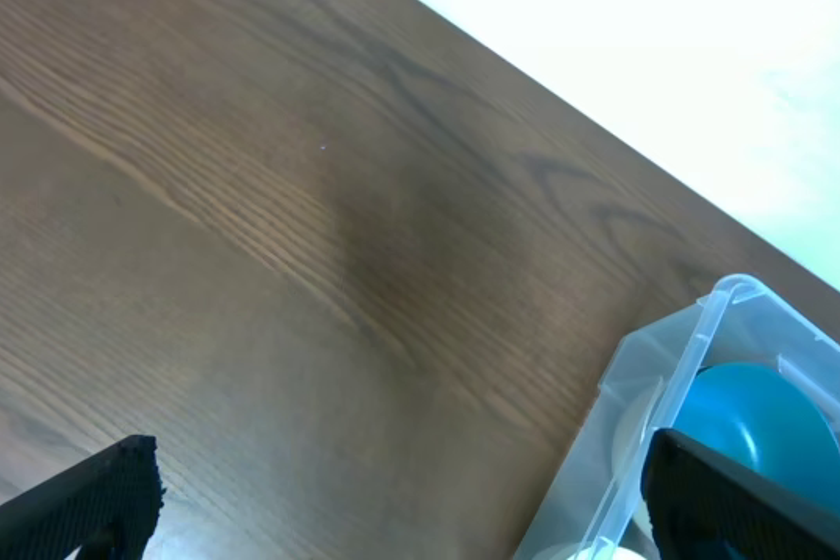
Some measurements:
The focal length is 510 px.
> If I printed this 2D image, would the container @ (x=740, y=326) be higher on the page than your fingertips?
Yes.
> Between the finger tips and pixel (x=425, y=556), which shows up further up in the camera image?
The finger tips.
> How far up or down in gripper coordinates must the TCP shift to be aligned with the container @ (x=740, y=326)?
Down: 14.1 cm.
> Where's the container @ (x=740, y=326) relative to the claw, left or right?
Right.
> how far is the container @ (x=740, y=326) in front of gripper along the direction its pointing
Roughly 27.9 cm.
